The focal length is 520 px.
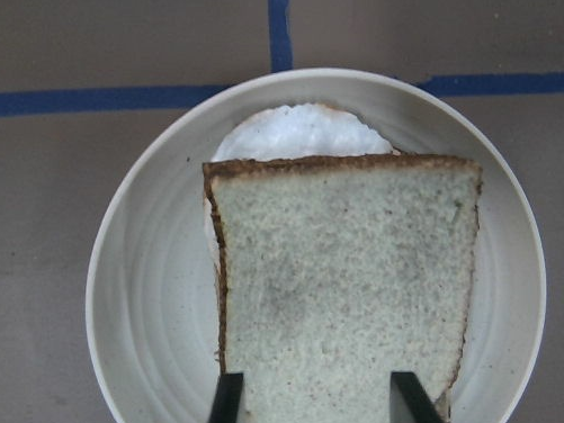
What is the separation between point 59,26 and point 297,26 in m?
0.104

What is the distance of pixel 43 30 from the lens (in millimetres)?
224

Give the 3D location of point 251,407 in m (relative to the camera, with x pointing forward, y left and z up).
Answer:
(0.212, 0.012, -0.080)

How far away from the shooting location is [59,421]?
0.241 m

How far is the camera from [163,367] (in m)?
0.232

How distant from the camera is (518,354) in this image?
0.788 ft

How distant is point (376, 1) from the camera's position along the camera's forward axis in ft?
0.788

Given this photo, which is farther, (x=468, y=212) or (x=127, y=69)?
(x=127, y=69)

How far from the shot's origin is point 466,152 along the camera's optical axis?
235mm

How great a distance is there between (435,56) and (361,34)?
36 millimetres

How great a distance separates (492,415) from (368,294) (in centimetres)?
9.3

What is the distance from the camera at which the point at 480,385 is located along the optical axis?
247 mm

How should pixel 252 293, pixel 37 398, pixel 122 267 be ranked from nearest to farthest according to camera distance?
pixel 252 293 < pixel 122 267 < pixel 37 398

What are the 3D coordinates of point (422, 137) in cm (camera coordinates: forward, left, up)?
(24.4, -6.5, 3.4)

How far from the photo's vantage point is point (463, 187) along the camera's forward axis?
203 mm

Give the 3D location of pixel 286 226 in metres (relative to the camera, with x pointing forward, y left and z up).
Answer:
(0.193, -0.002, -0.006)

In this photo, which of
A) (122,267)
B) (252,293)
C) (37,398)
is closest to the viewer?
(252,293)

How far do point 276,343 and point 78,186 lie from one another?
0.366 feet

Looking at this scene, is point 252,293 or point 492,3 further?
point 492,3

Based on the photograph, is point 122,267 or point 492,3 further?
point 492,3

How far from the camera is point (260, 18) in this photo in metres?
0.235

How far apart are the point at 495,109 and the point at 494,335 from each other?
0.353 ft

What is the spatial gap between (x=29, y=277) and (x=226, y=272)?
0.331 ft
